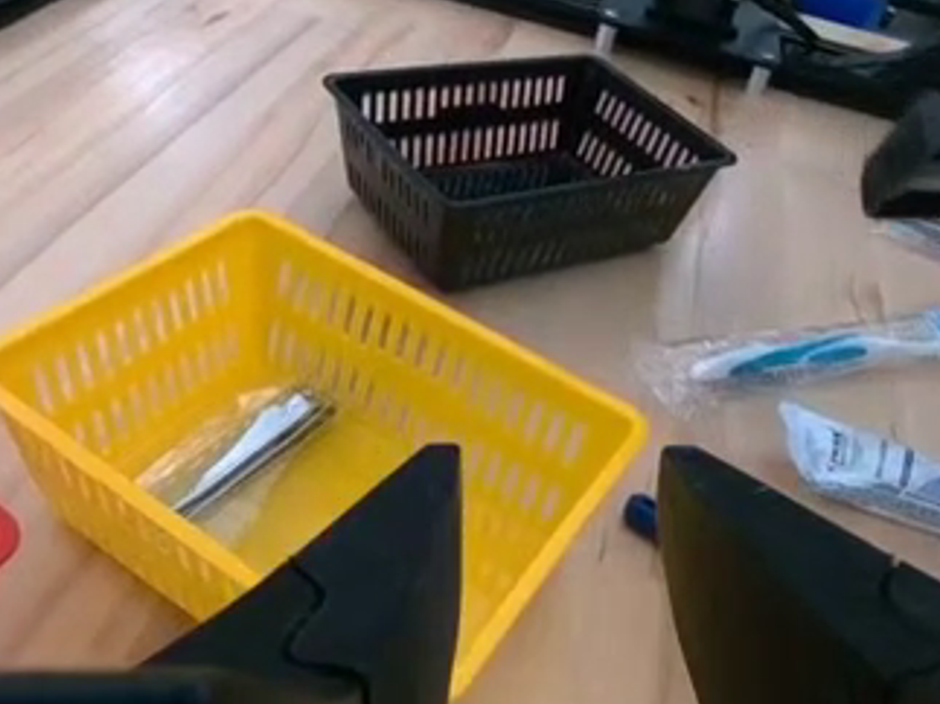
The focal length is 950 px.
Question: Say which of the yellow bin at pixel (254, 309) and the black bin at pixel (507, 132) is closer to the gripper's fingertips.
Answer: yellow bin

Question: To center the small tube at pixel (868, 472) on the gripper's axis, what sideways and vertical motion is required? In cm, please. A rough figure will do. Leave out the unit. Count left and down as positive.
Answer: [-13, 11]

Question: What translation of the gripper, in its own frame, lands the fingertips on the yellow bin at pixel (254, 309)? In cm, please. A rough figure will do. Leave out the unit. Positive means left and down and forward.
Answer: [9, 5, 21]

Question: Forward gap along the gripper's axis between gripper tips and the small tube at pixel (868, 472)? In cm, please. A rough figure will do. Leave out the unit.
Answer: 20

